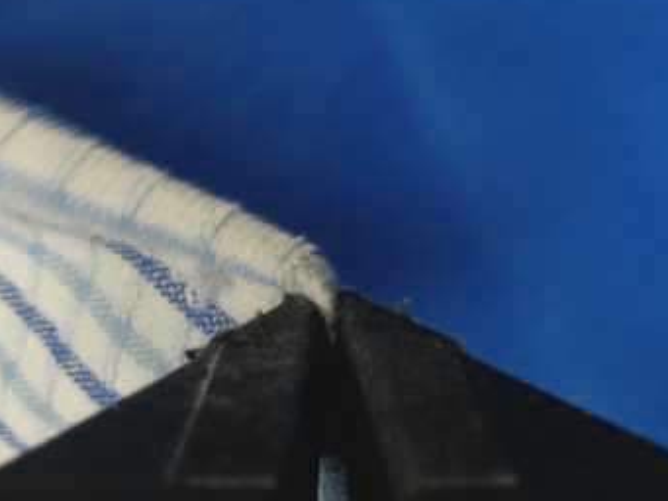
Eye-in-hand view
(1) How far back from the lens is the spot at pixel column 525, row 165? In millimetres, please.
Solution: 318 mm
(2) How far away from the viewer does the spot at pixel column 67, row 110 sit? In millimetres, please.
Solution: 322 mm
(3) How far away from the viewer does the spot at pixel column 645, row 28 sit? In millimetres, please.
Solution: 327 mm
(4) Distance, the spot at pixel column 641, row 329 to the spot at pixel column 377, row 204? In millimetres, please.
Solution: 71 mm
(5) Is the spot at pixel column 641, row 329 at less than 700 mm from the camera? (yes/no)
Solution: yes
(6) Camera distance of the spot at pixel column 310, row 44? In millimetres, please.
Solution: 327 mm
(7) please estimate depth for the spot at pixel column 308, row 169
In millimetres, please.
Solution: 318 mm
